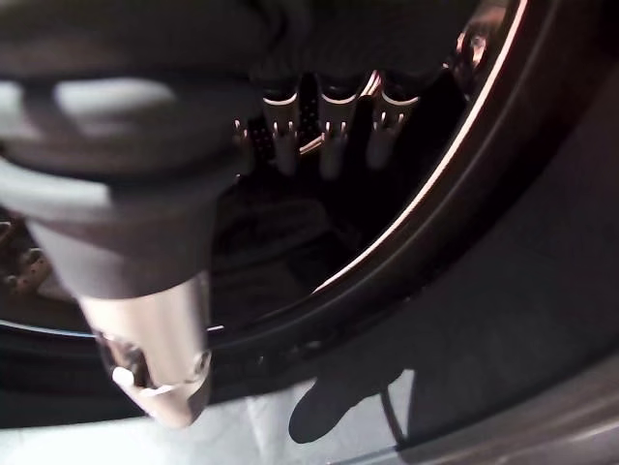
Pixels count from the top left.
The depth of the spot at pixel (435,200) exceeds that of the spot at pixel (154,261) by 67 mm.
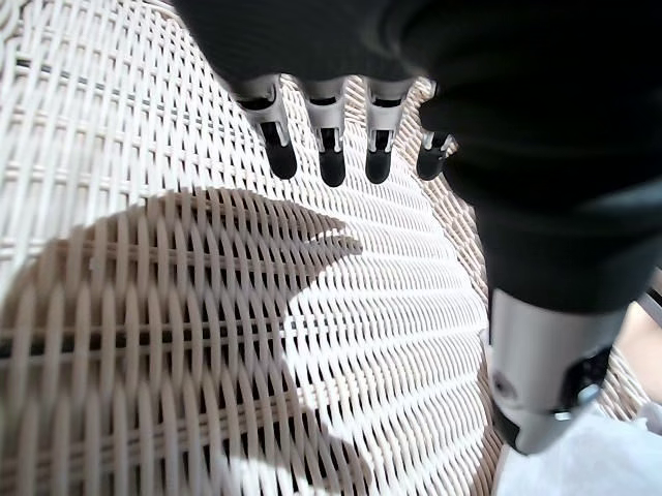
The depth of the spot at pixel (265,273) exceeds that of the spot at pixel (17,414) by 65 mm.
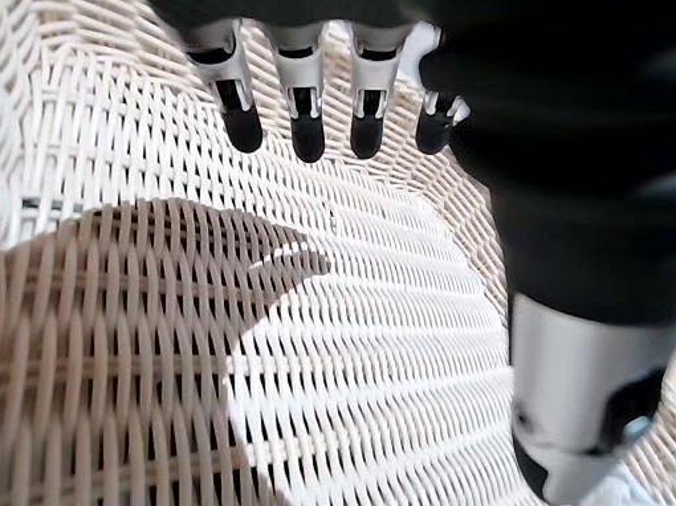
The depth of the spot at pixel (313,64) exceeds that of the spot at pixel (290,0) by 51 mm.
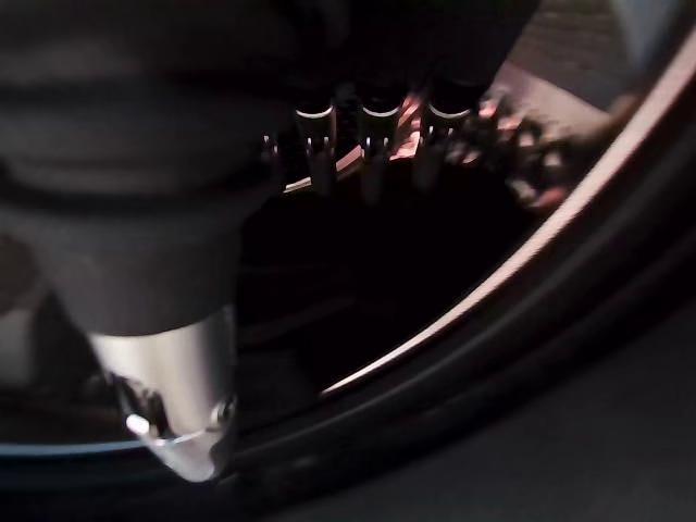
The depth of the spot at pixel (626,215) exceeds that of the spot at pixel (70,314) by 32 mm.
